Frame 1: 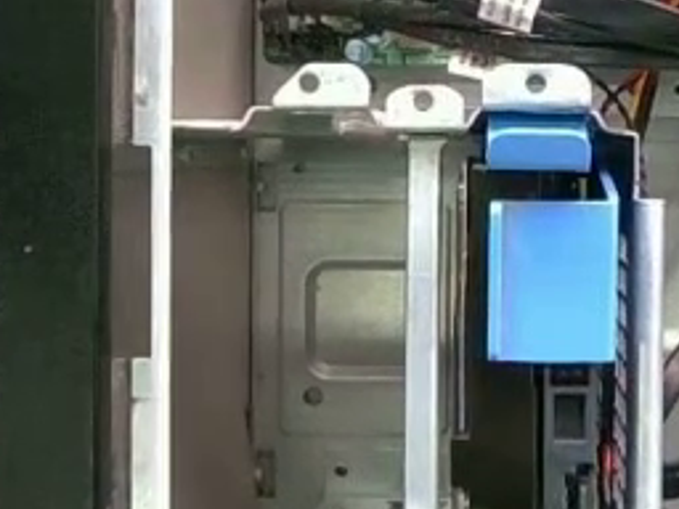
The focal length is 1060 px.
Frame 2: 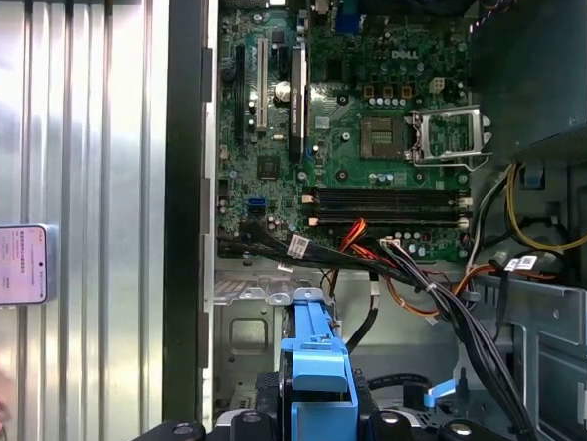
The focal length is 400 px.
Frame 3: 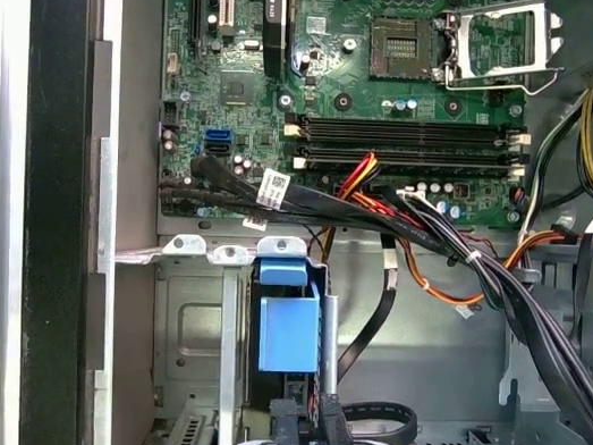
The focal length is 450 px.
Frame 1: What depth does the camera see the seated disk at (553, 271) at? I'd estimate 167mm.
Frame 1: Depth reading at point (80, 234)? Maybe 160mm.
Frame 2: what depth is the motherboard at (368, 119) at Around 386mm.
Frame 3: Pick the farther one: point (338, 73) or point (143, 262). Point (338, 73) is further away.
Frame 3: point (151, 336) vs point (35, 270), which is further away Farther: point (151, 336)
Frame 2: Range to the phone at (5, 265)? Estimated at 369mm.
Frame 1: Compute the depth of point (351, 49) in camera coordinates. About 300mm from the camera.
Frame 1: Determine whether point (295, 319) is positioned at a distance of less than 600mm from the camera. yes
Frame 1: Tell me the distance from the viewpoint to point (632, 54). Its depth is about 233mm.
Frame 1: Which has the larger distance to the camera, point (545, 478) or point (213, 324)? Point (213, 324).
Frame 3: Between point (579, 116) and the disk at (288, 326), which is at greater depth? Point (579, 116), by depth.
